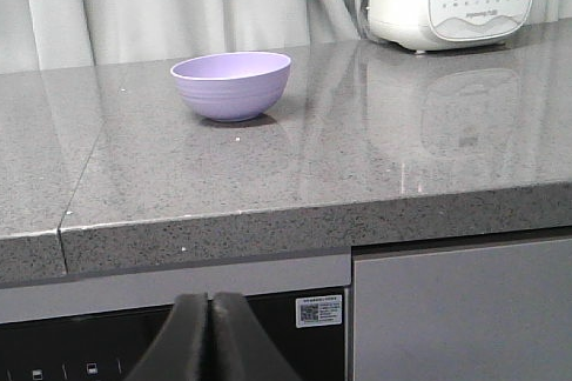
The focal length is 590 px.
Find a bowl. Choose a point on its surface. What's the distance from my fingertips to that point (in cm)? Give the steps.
Where the fingertips would meet: at (211, 338), depth ≈ 12.0 cm
Bowl: at (228, 86), depth ≈ 59.0 cm
Forward = object depth - fingertip depth = 59.0 - 12.0 = 47.0 cm
Right of the fingertips ≈ 1.8 cm
Down from the fingertips ≈ -13.6 cm
Distance = √(forward² + right² + down²) = √(47.0² + 1.8² + (-13.6)²) = 49.0 cm
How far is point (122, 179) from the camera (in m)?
0.521
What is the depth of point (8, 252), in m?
0.439
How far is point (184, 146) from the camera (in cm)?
58.6
